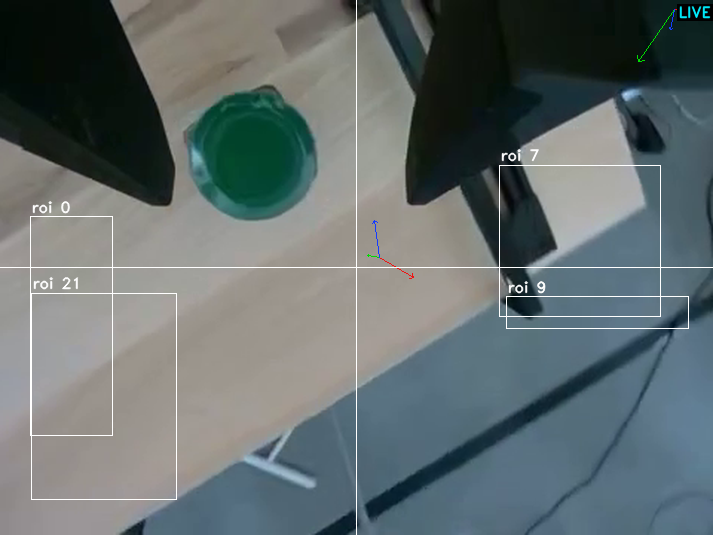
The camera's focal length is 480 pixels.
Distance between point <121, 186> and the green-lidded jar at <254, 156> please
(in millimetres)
76 mm
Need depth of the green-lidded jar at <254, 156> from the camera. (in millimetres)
163 mm
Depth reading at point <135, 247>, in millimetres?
264 mm
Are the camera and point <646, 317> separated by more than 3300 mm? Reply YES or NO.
NO
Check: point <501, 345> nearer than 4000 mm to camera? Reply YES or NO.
YES
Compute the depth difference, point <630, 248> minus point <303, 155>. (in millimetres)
1350 mm
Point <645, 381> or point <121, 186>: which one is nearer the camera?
point <121, 186>
